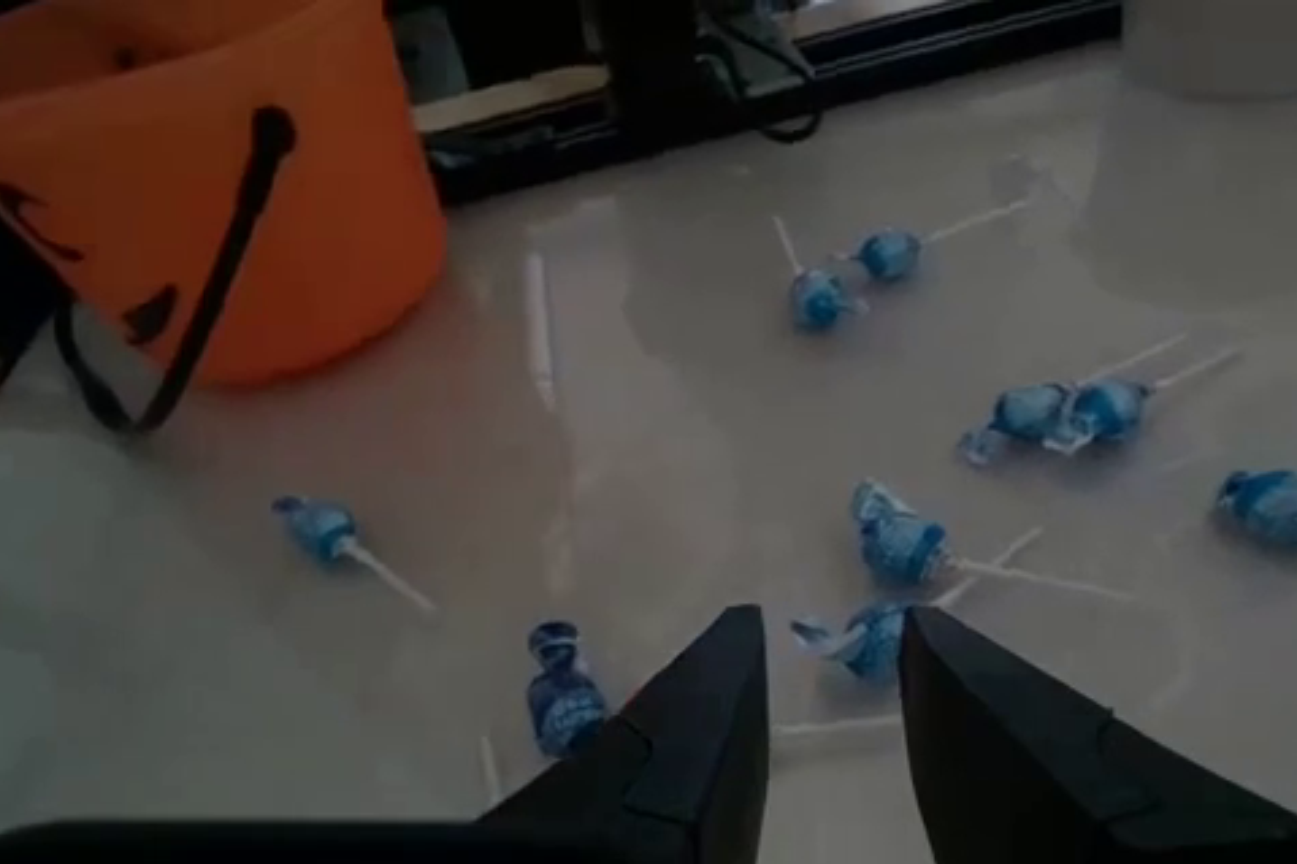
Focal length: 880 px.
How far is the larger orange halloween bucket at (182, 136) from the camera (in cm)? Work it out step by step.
True size ≈ 14.6 cm
Edges: (28, 239), (406, 97)
Size in the image = sqrt((406 - 28)^2 + (239 - 97)^2) = 404 px
Depth = focal length * true size / size in the image = 880 * 14.6 / 404 = 31.8 cm
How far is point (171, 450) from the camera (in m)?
0.367
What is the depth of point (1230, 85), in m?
0.433
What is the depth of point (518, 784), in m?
0.235
